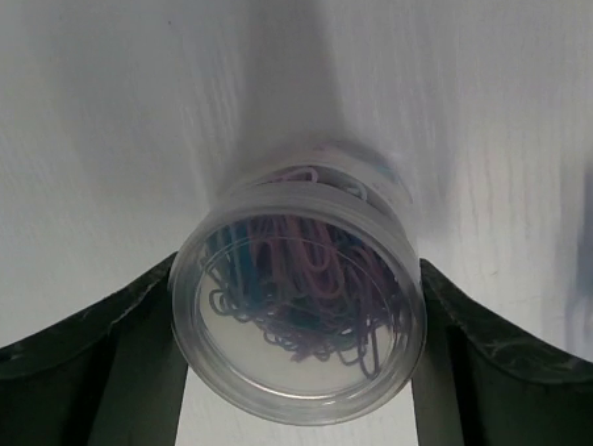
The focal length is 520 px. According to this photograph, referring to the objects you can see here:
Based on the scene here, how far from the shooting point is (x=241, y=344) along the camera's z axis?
123 mm

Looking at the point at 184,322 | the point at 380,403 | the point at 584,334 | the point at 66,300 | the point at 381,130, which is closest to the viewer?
the point at 184,322

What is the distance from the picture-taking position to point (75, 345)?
84mm

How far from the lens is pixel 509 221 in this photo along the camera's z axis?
153 millimetres

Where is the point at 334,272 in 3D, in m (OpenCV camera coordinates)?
(0.009, 0.011, 0.115)

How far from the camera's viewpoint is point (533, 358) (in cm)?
7.5

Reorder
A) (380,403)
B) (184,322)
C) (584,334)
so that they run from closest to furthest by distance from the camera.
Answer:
(184,322) < (380,403) < (584,334)

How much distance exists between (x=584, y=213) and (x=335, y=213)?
8.5cm

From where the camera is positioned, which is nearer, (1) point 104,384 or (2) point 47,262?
(1) point 104,384

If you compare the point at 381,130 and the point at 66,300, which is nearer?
the point at 381,130

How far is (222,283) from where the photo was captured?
120 mm

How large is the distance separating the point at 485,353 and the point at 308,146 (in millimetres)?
89

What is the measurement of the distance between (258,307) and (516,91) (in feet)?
0.29

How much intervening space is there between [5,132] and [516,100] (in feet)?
0.50

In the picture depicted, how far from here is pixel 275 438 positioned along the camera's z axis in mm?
211

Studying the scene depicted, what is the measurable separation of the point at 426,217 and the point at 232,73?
0.234ft

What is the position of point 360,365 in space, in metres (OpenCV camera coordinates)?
(0.015, 0.033, 0.119)

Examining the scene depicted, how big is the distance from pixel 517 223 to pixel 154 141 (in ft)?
0.37

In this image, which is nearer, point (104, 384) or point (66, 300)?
point (104, 384)

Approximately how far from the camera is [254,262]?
117 mm

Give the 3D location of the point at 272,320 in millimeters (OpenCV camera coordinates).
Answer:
(-5, 22, 121)

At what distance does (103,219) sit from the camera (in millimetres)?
174

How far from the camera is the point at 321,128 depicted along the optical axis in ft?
0.48
